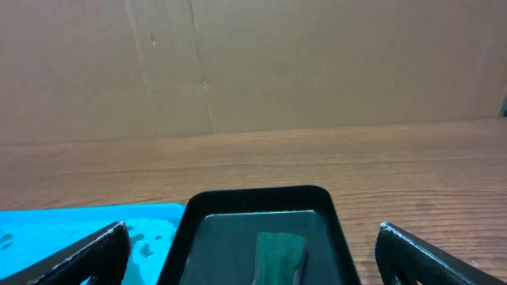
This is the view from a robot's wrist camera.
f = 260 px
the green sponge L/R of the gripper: right
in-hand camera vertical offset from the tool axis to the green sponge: down by 15.8 cm
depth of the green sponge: 28.6 cm
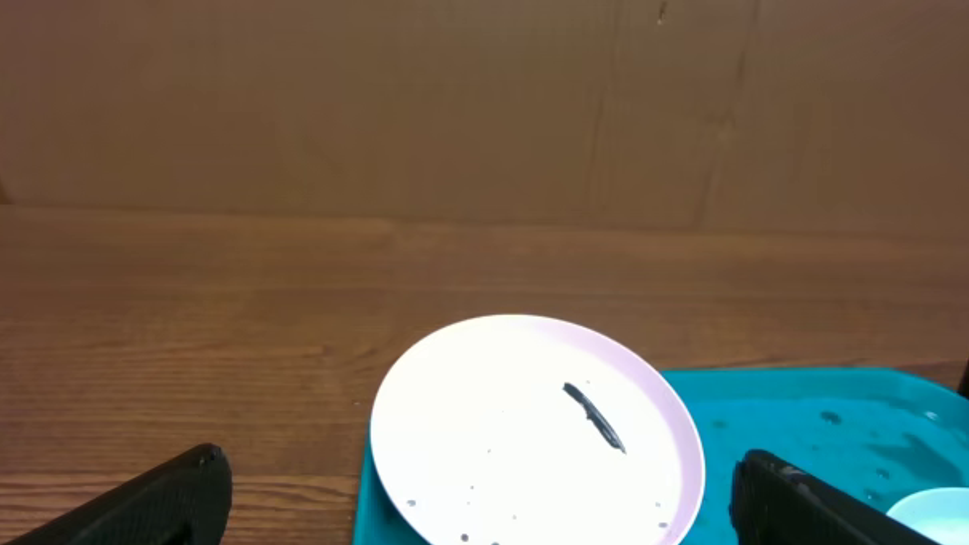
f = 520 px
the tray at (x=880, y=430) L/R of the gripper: right
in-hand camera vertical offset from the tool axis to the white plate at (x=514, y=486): down by 14.9 cm
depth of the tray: 34.3 cm
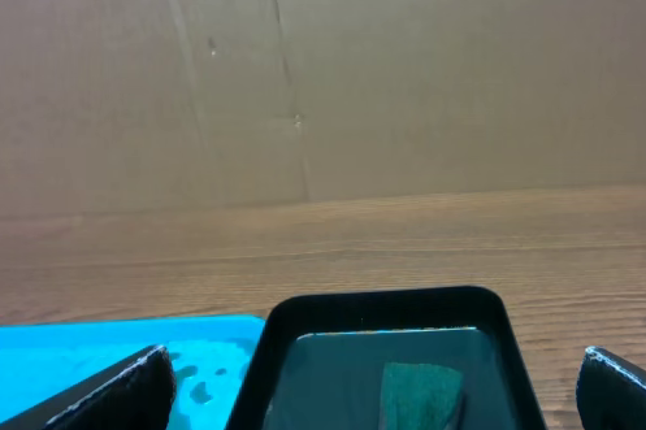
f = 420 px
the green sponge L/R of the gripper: right
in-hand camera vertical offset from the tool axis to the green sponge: down by 16.0 cm
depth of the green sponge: 28.6 cm
